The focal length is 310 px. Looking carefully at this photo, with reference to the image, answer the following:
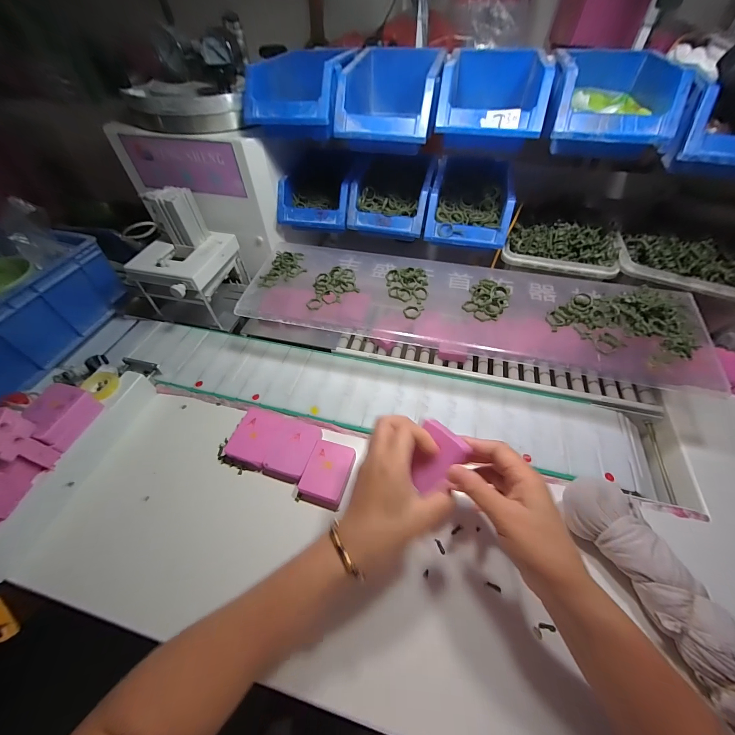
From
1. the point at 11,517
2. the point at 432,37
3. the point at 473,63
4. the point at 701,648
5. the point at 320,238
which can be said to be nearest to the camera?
the point at 701,648

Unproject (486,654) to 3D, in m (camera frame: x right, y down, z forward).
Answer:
(0.111, 0.269, 0.294)

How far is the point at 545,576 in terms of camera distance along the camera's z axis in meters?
0.23

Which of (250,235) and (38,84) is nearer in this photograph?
(250,235)

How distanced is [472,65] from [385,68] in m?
0.13

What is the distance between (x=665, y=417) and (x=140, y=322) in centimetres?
86.4

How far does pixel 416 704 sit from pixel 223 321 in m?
0.56

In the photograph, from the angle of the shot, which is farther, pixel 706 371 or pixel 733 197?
pixel 733 197

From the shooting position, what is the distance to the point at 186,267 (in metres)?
0.49

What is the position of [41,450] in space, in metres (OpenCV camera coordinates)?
(-0.363, 0.092, 0.351)

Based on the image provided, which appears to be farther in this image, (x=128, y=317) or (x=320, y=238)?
(x=320, y=238)

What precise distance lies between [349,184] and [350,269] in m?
0.14

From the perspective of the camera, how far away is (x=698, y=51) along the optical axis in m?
0.36

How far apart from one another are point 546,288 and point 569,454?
23.2cm

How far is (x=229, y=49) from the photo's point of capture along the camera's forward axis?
44.3cm

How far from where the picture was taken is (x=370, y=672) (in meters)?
0.30

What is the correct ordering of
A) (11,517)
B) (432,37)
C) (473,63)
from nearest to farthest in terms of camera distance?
(11,517) < (473,63) < (432,37)

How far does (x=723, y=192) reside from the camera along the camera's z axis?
462 mm

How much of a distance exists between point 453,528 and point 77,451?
18.29 inches

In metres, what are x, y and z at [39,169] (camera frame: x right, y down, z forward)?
(-0.869, -0.525, 0.834)

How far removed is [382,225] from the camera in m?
0.51

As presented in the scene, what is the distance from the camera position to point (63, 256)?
503mm

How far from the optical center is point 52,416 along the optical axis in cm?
36.7
